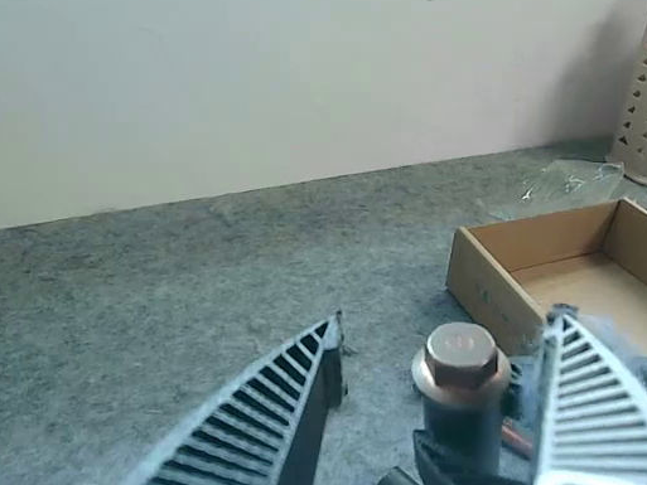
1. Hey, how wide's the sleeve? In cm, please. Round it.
2 cm
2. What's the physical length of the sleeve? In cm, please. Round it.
3 cm
